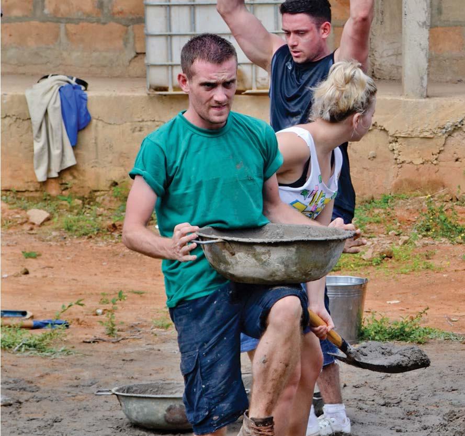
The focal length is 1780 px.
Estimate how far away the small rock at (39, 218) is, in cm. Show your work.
Opposite edges: (27, 216), (50, 216)
Real size: about 25.3 cm
Size in the image = 50 - 27 = 23 px
Distance = focal length * real size / size in the image = 1780 * 25.3 / 23 = 1958.0 cm
